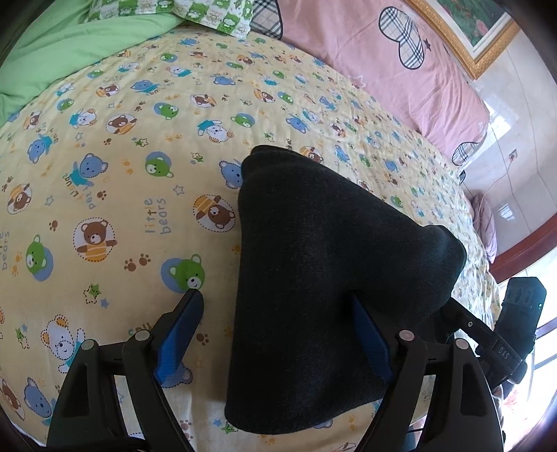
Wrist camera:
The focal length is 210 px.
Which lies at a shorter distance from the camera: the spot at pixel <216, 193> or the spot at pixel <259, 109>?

Looks like the spot at pixel <216, 193>.

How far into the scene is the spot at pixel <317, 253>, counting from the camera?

About 4.0 inches.

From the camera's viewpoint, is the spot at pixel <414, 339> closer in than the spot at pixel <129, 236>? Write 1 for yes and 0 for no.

1

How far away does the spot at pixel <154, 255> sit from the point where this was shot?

Somewhere near 4.6 inches.

